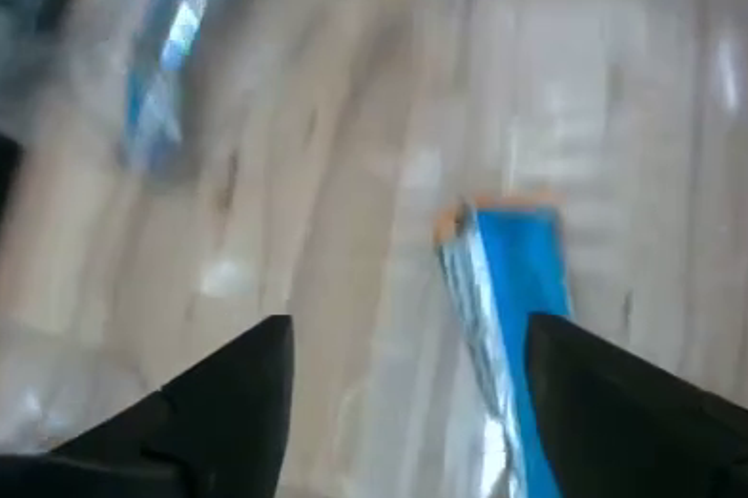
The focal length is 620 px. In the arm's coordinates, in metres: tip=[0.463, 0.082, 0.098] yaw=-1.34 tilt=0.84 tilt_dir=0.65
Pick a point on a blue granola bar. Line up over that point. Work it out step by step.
Blue granola bar: at (510, 331)
Spot straight below the gripper: (518, 407)
Offset right in the picture ≈ 0.000 m
Offset up in the picture ≈ 0.023 m
Picture right, in the arm's axes = (cos(yaw), sin(yaw)) = (cos(-1.34), sin(-1.34)) = (0.229, -0.973)
Picture up, in the arm's axes = (-sin(yaw), cos(yaw)) = (0.973, 0.229)
Move = offset right × picture right + offset up × picture up = 0.000 × (0.229, -0.973) + 0.023 × (0.973, 0.229) = (0.022, 0.005) m
New position = tip + move = (0.463, 0.082) + (0.022, 0.005) = (0.485, 0.087) m
Distance to move = √(0.022² + 0.005²) = 0.023 m
Lined up to begin with (within 0.02 m)? 0.023 ≥ 0.02, so no
